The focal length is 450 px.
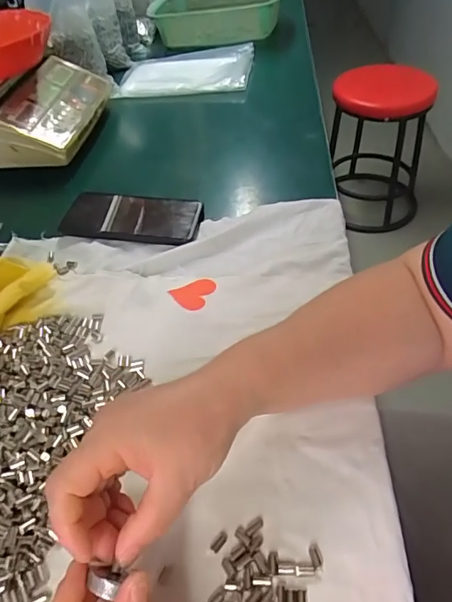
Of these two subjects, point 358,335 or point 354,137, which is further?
point 354,137

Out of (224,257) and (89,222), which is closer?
(224,257)

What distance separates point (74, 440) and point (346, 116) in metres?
1.461

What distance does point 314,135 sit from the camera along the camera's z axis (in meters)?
0.634

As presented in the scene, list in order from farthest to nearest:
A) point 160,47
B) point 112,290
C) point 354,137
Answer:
point 354,137, point 160,47, point 112,290

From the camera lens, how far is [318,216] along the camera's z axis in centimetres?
51.6

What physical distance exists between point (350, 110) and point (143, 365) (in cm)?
131.2

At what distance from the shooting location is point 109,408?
26.4 cm

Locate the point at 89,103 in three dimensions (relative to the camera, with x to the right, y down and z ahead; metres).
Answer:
(-0.226, -0.328, 0.722)

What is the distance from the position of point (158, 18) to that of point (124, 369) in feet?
2.771

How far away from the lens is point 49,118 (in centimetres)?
63.8

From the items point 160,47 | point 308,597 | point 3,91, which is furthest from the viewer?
point 160,47

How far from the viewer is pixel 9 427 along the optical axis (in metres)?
0.345

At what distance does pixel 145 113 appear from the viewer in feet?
2.690

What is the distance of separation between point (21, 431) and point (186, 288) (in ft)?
0.640

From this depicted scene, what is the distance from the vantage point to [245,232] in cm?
50.1

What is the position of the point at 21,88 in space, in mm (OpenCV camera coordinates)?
(-303, -316, 643)

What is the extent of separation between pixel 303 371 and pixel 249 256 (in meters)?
0.218

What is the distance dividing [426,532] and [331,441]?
201mm

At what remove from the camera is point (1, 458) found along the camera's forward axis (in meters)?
0.326

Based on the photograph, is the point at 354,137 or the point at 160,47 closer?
the point at 160,47

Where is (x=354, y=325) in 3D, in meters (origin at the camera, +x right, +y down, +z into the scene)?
(0.088, 0.016, 0.309)

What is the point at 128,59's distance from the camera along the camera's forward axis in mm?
903
